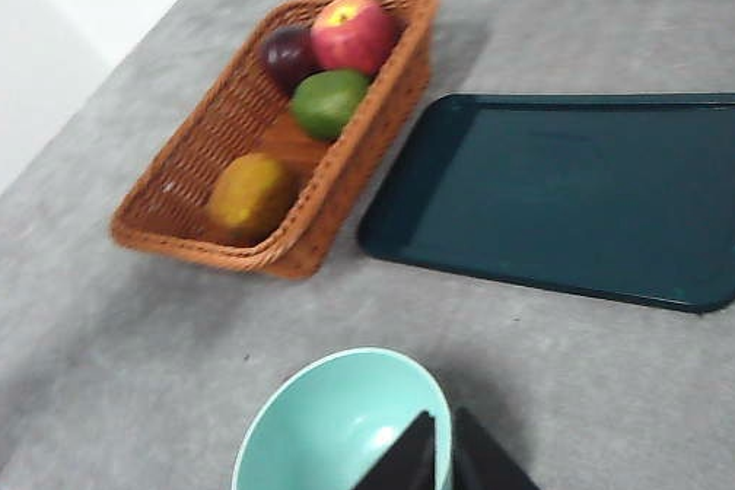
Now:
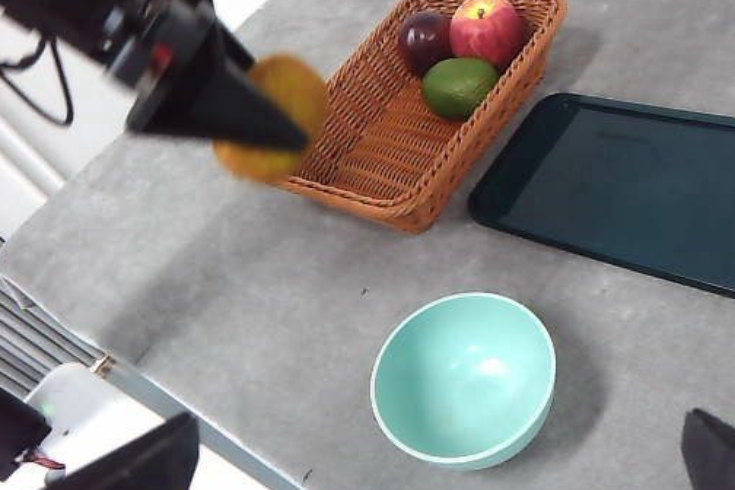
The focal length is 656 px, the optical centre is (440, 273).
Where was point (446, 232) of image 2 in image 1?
[337, 273]
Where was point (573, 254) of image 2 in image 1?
[480, 279]
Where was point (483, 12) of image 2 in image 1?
[345, 16]
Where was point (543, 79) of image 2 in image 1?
[429, 82]
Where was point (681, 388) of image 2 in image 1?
[617, 431]
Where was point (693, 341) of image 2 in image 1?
[624, 369]
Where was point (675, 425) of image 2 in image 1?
[613, 482]
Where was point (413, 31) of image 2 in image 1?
[274, 49]
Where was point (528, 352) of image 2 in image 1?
hidden
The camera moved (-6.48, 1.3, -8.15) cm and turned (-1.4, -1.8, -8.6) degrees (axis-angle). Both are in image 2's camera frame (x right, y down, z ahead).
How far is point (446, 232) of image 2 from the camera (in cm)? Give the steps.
In image 1: (337, 273)
Lens distortion: small
Without the rotation = (337, 273) rotated by (1.4, 1.8, 8.6) degrees = (360, 243)
Disparity in x = 360 - 446 = -86 px
Pixels from centre = 360 - 440 = -80 px
Depth = (focal length × move right - pixels from centre × move ahead) / disparity = (656 × (-6.48) - (-80) × (-8.15)) / (-86) = (-4250.88 - 652) / (-86) = -4902.88 / (-86) = 57.0 cm
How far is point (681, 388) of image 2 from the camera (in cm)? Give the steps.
In image 1: (617, 431)
Lens distortion: small
Without the rotation = (617, 431) rotated by (1.4, 1.8, 8.6) degrees = (613, 442)
Disparity in x = 613 - 681 = -68 px
Pixels from centre = 613 - 440 = 173 px
Depth = (focal length × move right - pixels from centre × move ahead) / disparity = (656 × (-6.48) - 173 × (-8.15)) / (-68) = (-4250.88 - (-1409.95)) / (-68) = -2840.93 / (-68) = 41.8 cm
